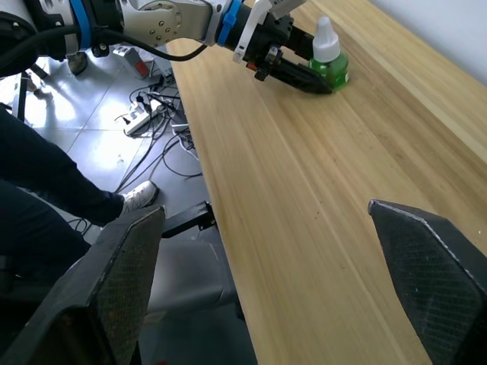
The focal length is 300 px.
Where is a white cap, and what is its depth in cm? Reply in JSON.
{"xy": [325, 42], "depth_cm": 30.9}
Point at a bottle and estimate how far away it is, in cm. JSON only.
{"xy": [329, 61], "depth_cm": 31.8}
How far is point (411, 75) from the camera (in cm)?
31.4
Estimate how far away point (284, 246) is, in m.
0.26
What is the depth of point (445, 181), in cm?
24.7
